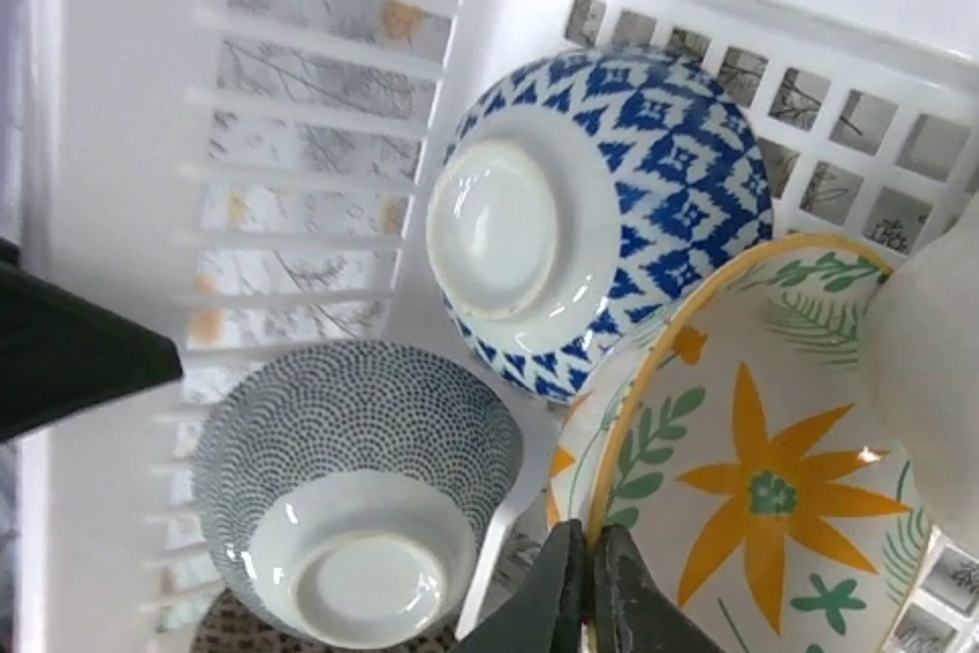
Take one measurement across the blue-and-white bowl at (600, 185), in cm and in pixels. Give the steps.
Real size ~ 10.1 cm
Edges: (450, 309), (720, 88)
Size in pixels = sqrt((720 - 450)**2 + (309 - 88)**2) = 349 px
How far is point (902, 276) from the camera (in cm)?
18.4
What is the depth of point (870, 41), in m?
0.192
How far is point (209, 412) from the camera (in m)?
0.265
